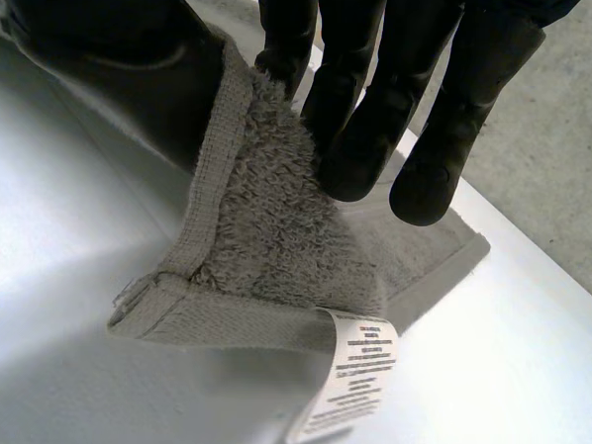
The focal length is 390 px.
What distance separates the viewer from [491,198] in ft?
1.94

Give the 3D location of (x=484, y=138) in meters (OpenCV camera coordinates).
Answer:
(0.282, -0.124, 0.581)

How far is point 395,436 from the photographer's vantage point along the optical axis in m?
0.23

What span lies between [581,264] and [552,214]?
8.0 cm

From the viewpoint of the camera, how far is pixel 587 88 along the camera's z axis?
0.50 meters

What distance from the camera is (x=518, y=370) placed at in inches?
12.81

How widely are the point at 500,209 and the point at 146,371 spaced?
56.0cm

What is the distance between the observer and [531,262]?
501mm

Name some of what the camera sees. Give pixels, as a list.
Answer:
- white care label (351,376)

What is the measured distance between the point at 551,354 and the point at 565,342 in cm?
4.4

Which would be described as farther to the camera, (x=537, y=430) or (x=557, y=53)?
(x=557, y=53)

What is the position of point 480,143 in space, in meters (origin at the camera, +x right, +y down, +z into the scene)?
(0.278, -0.118, 0.585)

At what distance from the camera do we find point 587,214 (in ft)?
1.74

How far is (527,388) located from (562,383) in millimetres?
55

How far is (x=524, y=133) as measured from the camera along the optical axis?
0.55m

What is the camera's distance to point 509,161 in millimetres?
569

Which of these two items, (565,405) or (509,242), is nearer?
(565,405)

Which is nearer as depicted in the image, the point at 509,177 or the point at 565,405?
the point at 565,405
